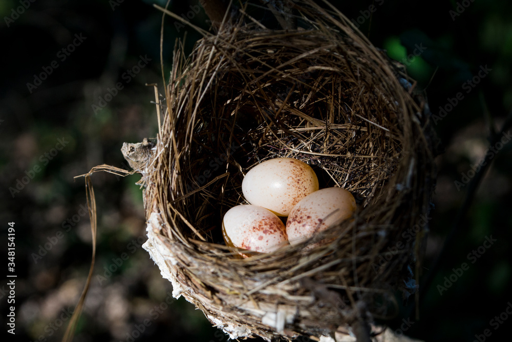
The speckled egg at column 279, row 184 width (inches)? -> ~0.6 inches
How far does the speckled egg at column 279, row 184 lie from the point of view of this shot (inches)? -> ~4.2 inches
